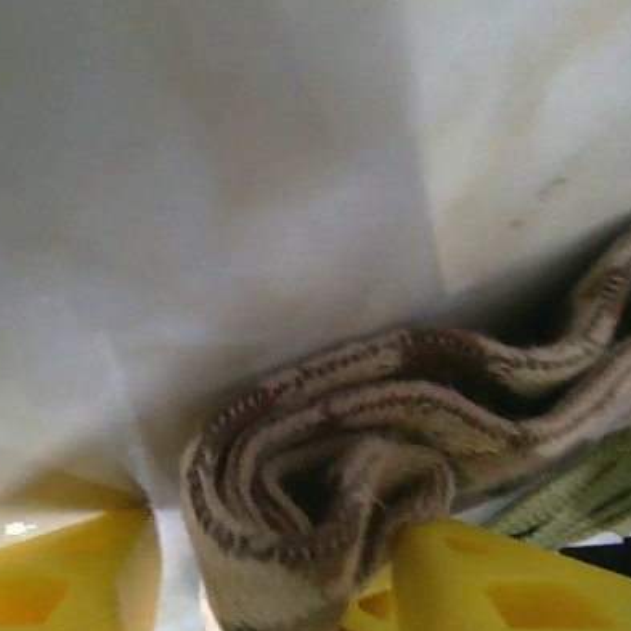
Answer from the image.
How much should the claw move across and up or down to aim at the socks at (460, 400)?
A. right by 2.4 cm, up by 2.4 cm
B. left by 2.4 cm, down by 2.4 cm
C. right by 2.4 cm, down by 2.4 cm
D. left by 2.4 cm, up by 2.4 cm
A. right by 2.4 cm, up by 2.4 cm

Determine the axial distance between the fingertips and the green sock at (604, 480).
A. 13.2 cm
B. 5.5 cm
C. 8.5 cm
C. 8.5 cm

relative position of the argyle sock at (313, 480) wrt fingertips in gripper coords
Right by 0.5 cm, up by 1.5 cm, back by 0.4 cm.

What is the lateral distance, with direction, from the gripper tips to the green sock at (604, 480)?
A. right by 10.3 cm
B. left by 10.3 cm
A. right by 10.3 cm

